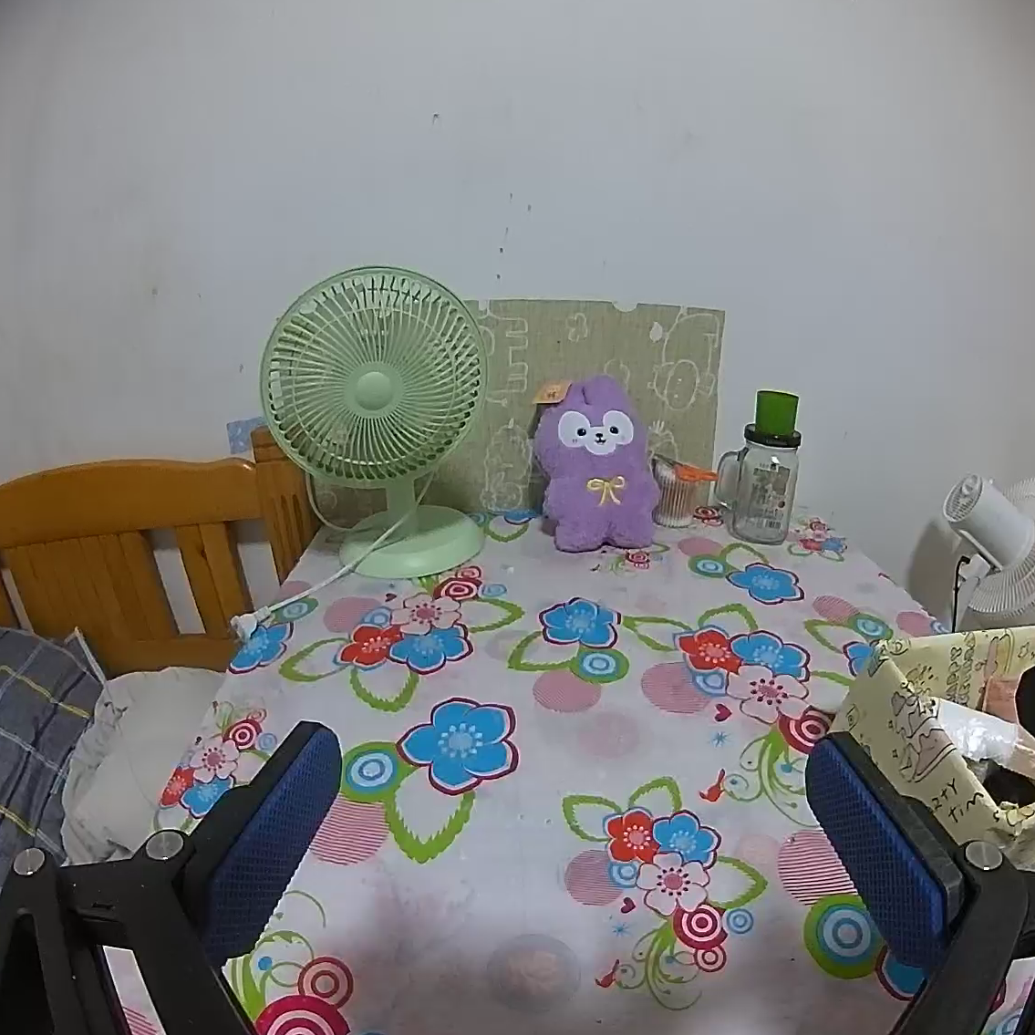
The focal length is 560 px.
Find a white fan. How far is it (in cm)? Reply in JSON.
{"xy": [1032, 533], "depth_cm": 68.5}
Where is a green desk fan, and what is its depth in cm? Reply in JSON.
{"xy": [374, 364], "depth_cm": 45.1}
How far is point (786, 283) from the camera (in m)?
0.675
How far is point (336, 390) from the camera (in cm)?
45.5
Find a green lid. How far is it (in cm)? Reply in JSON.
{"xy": [774, 405], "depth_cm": 62.0}
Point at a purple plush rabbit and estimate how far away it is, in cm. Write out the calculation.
Location: (602, 491)
Opposite edges: (545, 472), (648, 456)
Span in pixels = √((648 − 545)² + (472 − 456)²) = 104 px
Real span ≈ 12.5 cm
Distance = focal length × real span / span in pixels = 560 × 12.5 / 104 = 67.3 cm
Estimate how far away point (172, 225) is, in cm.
51.2
